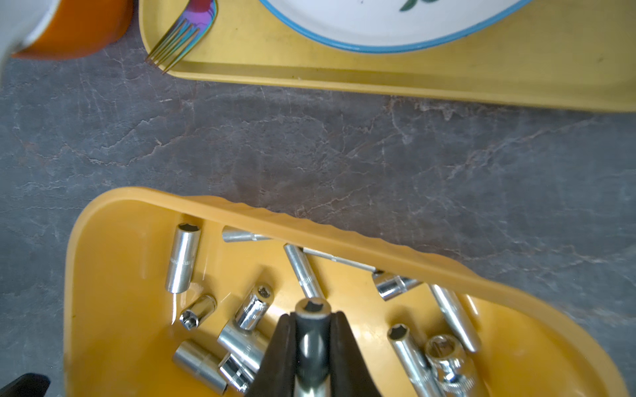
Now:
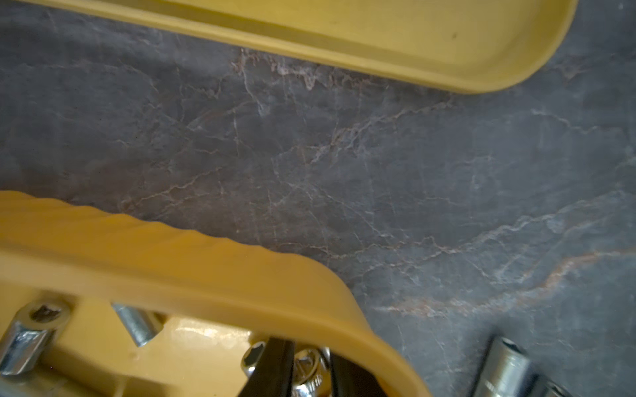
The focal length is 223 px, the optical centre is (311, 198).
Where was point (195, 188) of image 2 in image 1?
[350, 200]
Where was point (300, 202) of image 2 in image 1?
[435, 212]
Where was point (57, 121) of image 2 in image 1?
[261, 156]
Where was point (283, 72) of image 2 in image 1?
[424, 109]
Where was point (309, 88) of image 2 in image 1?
[447, 119]
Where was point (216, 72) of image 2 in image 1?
[370, 114]
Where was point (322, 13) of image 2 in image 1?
[463, 60]
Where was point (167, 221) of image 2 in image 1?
[329, 224]
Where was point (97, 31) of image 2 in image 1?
[289, 95]
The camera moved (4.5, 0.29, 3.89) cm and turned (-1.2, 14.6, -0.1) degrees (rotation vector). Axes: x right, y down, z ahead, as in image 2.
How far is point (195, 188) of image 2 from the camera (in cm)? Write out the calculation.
Same point in image 1: (350, 200)
Lens distortion: small
Corrected for the turn = (350, 200) rotated by (1.2, -14.6, 0.1) degrees = (293, 195)
Shift in x = 293 - 195 = 98 px
Pixels from centre = 293 - 311 = -18 px
Depth = (focal length * move right - pixels from centre * move ahead) / shift = (223 * 4.5 - (-18) * 3.89) / 98 = (1003.5 - (-70.02)) / 98 = 1073.52 / 98 = 11.0 cm
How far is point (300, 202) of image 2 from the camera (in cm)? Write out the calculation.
Same point in image 1: (435, 212)
Lens distortion: small
Corrected for the turn = (435, 212) rotated by (1.2, -14.6, 0.1) degrees = (368, 206)
Shift in x = 368 - 300 = 68 px
Pixels from centre = 368 - 311 = 57 px
Depth = (focal length * move right - pixels from centre * move ahead) / shift = (223 * 4.5 - 57 * 3.89) / 68 = (1003.5 - 221.73) / 68 = 781.77 / 68 = 11.5 cm
